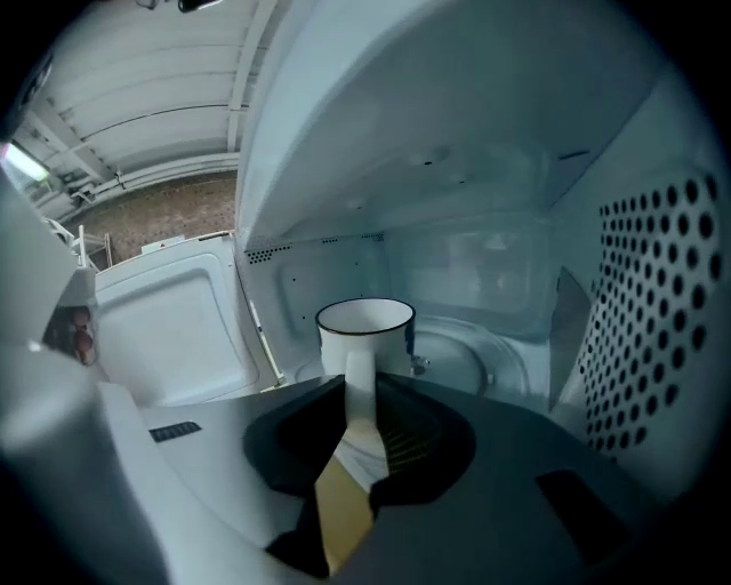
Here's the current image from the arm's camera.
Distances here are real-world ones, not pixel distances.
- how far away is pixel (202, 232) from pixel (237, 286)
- Approximately 2.719 meters.
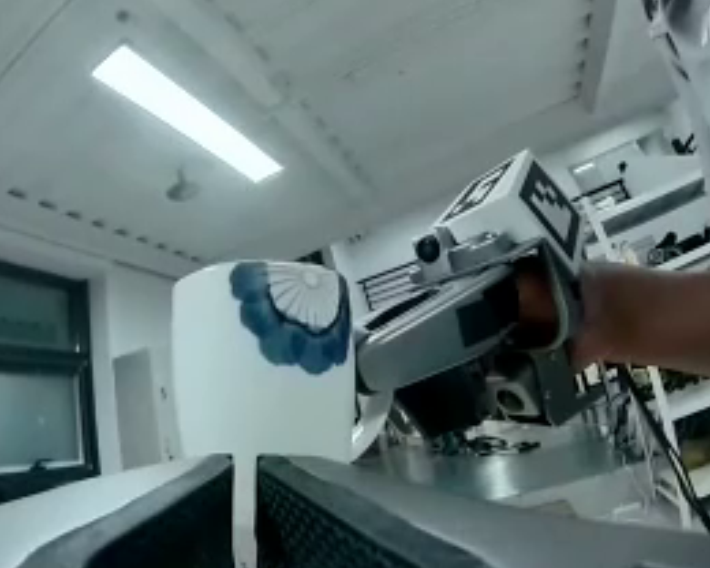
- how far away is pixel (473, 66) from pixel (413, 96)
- Approximately 0.401 meters.
